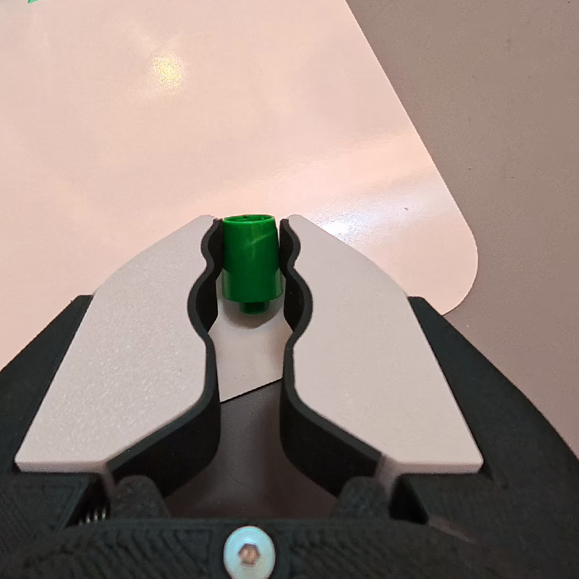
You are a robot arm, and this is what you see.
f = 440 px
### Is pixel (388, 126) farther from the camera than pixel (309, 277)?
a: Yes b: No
a

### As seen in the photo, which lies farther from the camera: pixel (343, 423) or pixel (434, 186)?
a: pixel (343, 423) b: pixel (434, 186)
b

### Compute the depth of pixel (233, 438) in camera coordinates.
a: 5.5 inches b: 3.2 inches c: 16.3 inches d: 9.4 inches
a

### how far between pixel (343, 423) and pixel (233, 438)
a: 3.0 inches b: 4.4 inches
a

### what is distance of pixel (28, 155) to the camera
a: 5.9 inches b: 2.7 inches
a

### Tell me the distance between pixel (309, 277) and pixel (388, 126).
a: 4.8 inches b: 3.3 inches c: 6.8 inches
b

